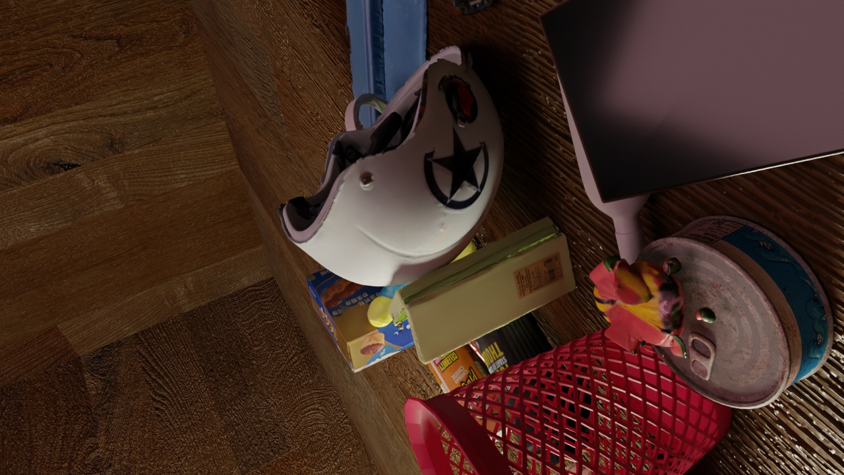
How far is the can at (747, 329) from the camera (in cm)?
43.1
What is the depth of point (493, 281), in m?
0.57
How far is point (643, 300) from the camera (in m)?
0.42
